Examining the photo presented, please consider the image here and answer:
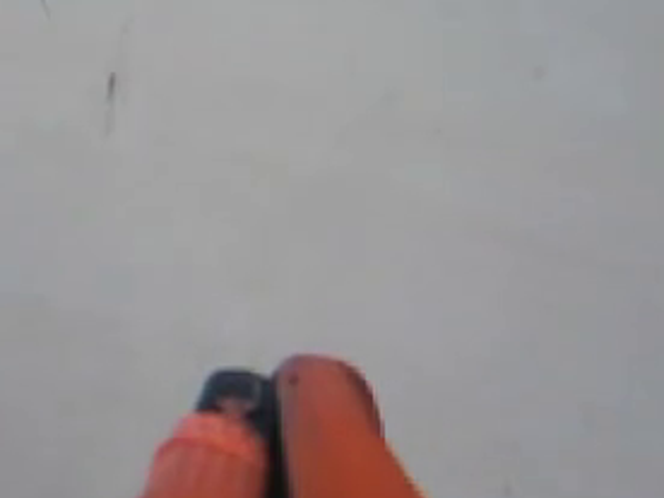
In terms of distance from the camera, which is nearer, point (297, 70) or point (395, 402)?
point (395, 402)

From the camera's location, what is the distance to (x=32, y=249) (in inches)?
16.03

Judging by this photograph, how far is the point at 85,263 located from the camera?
40.8cm

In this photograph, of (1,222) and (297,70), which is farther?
(297,70)

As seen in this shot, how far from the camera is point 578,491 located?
1.334 ft

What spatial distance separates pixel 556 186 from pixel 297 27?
0.12 meters

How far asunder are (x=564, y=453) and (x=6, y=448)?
18.4cm

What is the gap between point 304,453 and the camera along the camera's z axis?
0.326ft

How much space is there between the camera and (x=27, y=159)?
41.8cm

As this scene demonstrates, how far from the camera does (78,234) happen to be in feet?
1.35

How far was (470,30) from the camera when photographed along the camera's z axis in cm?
46.2

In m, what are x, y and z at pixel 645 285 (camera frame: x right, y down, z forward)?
(0.113, 0.012, 0.435)

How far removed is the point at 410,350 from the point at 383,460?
0.32m

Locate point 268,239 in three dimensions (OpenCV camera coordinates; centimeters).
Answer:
(-2.3, -0.3, 42.1)

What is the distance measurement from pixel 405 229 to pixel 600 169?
0.08 meters

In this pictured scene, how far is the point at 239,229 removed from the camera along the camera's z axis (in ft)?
1.38

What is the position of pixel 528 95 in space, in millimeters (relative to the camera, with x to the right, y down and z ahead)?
(75, -59, 455)

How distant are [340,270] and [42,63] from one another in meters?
0.13

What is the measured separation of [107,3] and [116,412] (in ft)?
0.51

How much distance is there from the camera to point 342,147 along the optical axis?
437mm
